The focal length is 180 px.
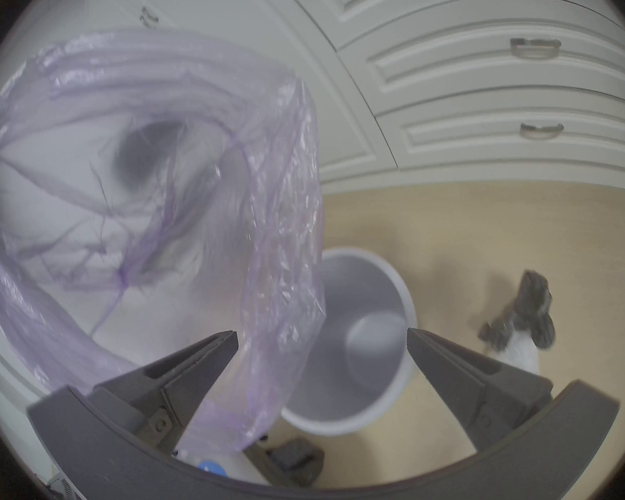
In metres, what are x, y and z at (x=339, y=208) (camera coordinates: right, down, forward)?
(0.109, -0.169, 0.730)

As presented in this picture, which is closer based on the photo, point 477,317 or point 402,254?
point 477,317

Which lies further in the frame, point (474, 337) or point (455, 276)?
point (455, 276)

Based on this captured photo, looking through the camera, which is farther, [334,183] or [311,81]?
[334,183]

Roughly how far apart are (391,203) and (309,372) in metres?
0.530

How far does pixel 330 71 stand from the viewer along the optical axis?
0.327m

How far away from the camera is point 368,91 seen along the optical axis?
33.5 cm

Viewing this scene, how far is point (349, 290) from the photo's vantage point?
32.4 centimetres

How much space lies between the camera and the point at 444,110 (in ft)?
0.935

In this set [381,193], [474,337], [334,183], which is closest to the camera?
[474,337]

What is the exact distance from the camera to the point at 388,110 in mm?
358

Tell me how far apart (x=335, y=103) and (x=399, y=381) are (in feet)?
1.876

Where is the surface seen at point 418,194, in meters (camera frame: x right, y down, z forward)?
(0.333, -0.173, 0.517)

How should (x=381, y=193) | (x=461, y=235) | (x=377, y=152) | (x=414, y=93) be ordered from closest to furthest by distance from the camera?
(x=414, y=93) → (x=461, y=235) → (x=377, y=152) → (x=381, y=193)

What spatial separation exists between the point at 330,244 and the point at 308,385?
0.448 metres

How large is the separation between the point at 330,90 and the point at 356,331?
23.69 inches

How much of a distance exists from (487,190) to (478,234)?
153 millimetres

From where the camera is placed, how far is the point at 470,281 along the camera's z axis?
0.311 metres

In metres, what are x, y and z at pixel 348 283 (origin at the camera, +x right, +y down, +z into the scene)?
(0.061, 0.056, 0.306)

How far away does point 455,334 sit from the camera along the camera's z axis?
282 millimetres

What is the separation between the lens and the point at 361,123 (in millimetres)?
428

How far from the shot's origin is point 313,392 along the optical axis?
252 mm
